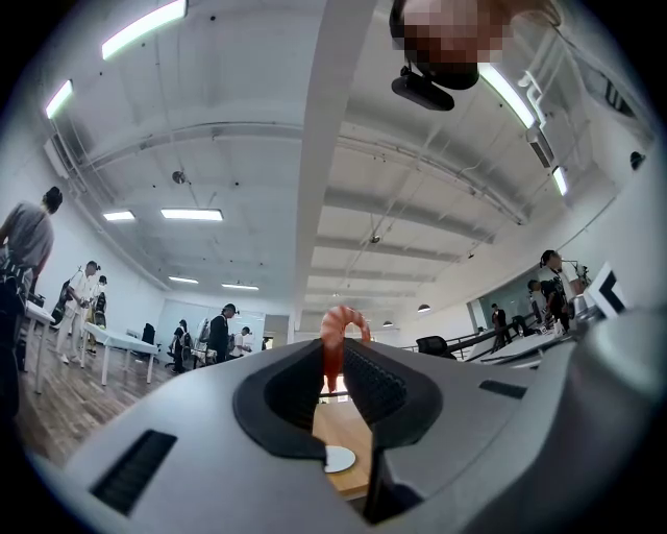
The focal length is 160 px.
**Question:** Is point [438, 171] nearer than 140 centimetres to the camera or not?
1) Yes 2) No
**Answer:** 2)

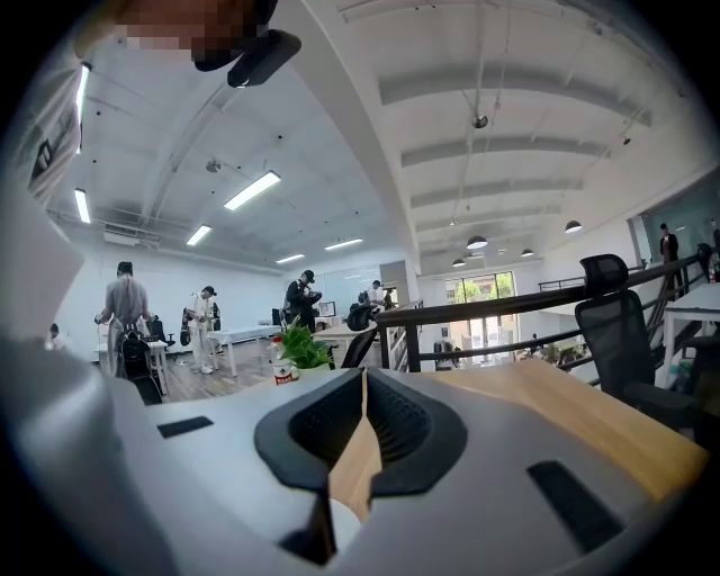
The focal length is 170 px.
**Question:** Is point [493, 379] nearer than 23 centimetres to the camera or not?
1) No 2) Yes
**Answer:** 1)

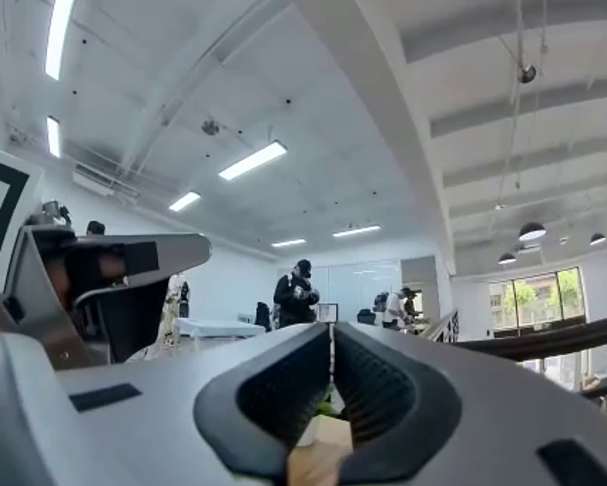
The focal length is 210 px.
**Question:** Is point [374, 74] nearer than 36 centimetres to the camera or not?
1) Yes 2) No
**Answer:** 2)

